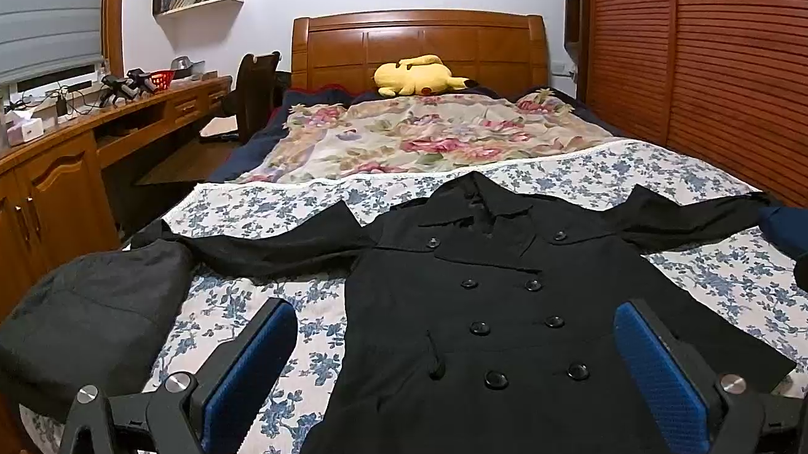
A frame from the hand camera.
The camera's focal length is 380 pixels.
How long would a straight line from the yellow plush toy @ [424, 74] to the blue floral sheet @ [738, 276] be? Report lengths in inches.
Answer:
63.9 in
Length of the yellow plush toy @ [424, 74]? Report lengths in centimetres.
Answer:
36.9 cm
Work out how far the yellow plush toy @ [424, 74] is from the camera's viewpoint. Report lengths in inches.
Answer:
70.6 in
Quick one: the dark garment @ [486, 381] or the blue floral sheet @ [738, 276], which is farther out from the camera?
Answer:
The blue floral sheet
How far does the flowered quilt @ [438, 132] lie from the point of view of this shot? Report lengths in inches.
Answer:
54.1 in
